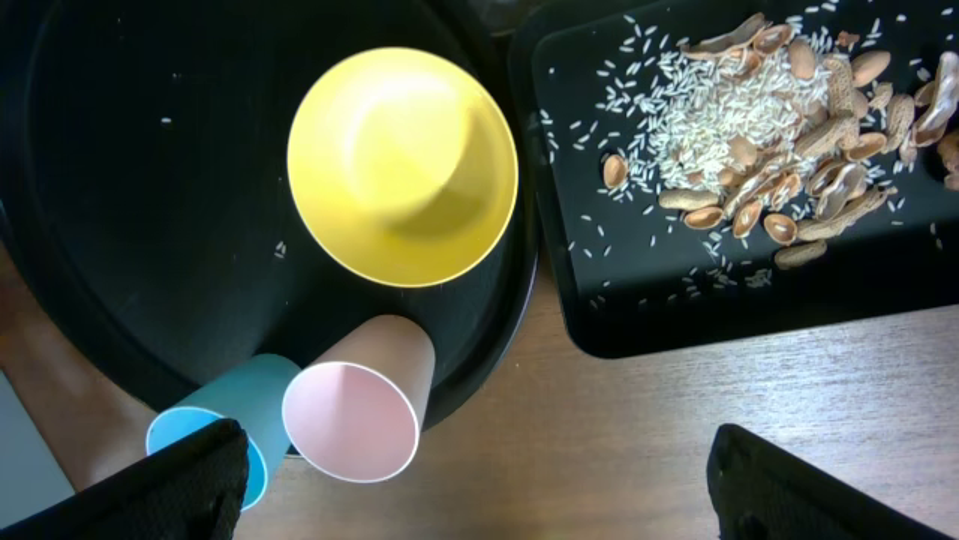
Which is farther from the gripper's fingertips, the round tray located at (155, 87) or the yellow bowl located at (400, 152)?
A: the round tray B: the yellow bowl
A

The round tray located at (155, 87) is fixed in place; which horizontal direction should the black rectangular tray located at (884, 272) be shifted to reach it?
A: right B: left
B

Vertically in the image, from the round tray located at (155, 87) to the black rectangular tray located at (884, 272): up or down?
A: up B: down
B

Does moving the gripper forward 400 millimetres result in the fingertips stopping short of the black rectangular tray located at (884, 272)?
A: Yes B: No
B

